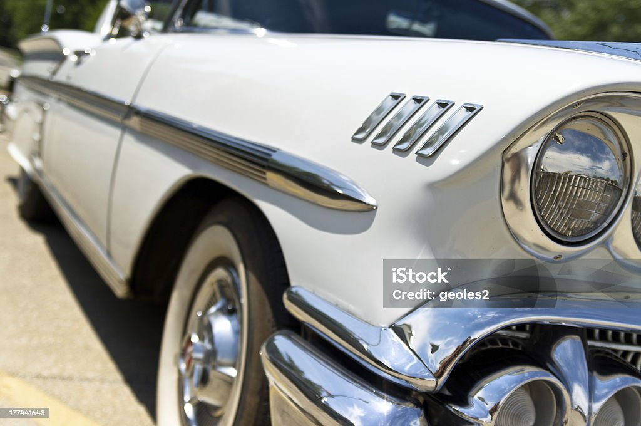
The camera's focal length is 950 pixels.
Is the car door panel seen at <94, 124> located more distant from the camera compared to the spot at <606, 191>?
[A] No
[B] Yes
B
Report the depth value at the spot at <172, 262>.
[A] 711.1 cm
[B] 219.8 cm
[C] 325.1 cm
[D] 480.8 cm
C
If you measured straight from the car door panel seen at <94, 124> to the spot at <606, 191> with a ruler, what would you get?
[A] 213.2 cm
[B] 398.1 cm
A
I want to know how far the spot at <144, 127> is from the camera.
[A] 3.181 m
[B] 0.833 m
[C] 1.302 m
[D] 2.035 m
A
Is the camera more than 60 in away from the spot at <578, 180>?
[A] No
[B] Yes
B
